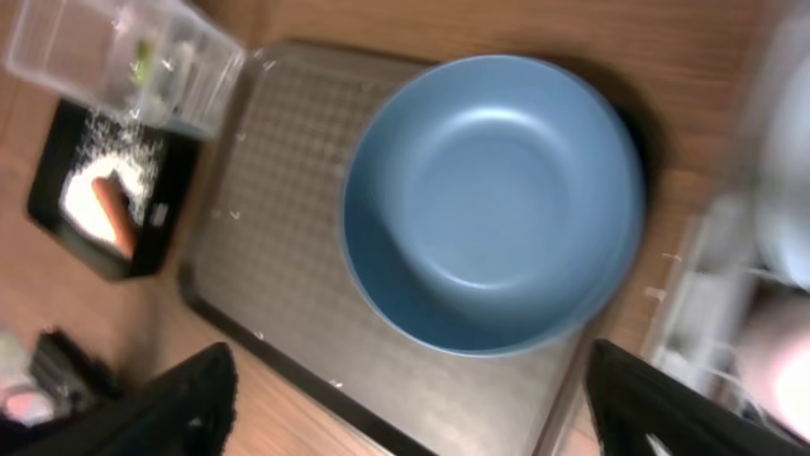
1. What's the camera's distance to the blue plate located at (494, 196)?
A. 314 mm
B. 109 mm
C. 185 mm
A.
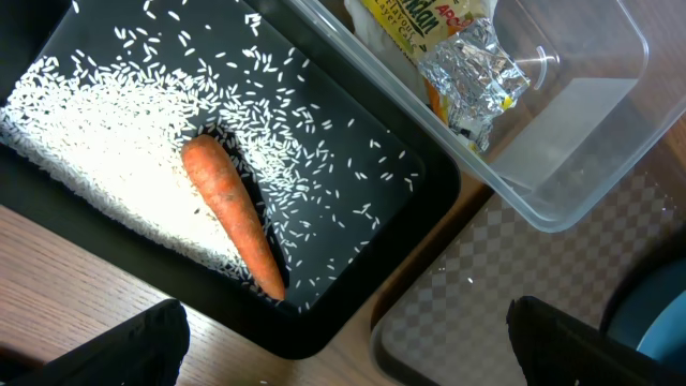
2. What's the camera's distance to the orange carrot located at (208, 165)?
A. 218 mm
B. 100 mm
A.
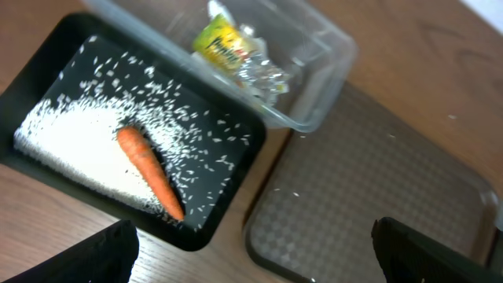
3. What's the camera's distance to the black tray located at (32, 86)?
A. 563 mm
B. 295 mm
B.
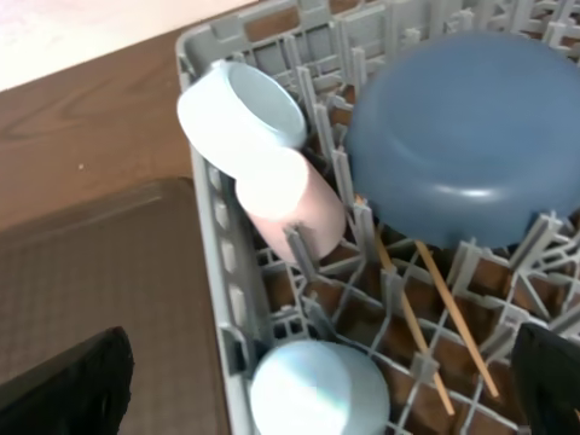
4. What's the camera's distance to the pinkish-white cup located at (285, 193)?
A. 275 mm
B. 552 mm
A.
